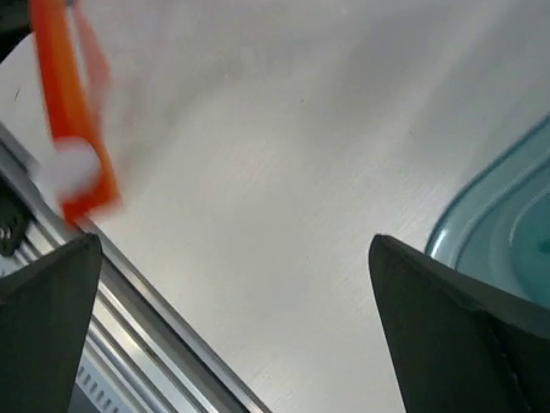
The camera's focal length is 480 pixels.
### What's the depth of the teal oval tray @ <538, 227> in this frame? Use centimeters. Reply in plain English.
The teal oval tray @ <538, 227> has a depth from the camera of 28.1 centimeters.

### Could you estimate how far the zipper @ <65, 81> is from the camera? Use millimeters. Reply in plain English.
The camera sees the zipper @ <65, 81> at a depth of 153 millimeters.

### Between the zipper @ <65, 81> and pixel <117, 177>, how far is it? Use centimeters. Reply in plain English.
Pixel <117, 177> and the zipper @ <65, 81> sit about 26.9 centimeters from each other.

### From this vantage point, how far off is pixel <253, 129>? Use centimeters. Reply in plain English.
Pixel <253, 129> sits 34.3 centimeters from the camera.

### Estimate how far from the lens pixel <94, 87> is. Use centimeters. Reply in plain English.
The camera sees pixel <94, 87> at a depth of 40.0 centimeters.

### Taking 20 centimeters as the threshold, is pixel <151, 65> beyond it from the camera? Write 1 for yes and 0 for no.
1

